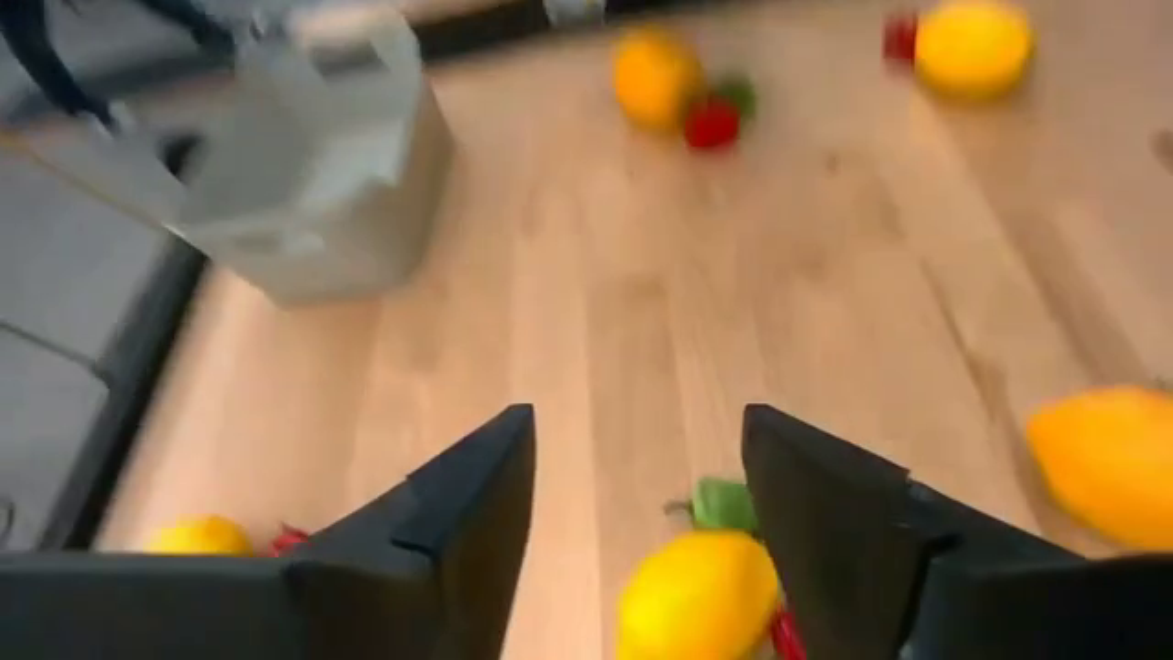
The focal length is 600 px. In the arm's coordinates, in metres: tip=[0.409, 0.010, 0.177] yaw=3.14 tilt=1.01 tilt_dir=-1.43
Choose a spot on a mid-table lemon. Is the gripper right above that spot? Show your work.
Mid-table lemon: pixel (697, 596)
Where the gripper would land: (704, 607)
Gap right in the image ≈ -0.002 m
Gap up in the image ≈ 0.004 m
Image right, in the arm's axes = (cos(yaw), sin(yaw)) = (cos(3.14), sin(3.14)) = (-1.000, 0.002)
Image up, in the arm's axes = (-sin(yaw), cos(yaw)) = (-0.002, -1.000)
Move = gap right × image right + gap up × image up = -0.002 × (-1.000, 0.002) + 0.004 × (-0.002, -1.000) = (0.002, -0.004) m
Goal = tip + move = (0.409, 0.010) + (0.002, -0.004) = (0.411, 0.006) m
Length of the move = √(0.002² + (-0.004)²) = 0.004 m
Lined up (within 0.02 m)? 0.004 < 0.02, so yes
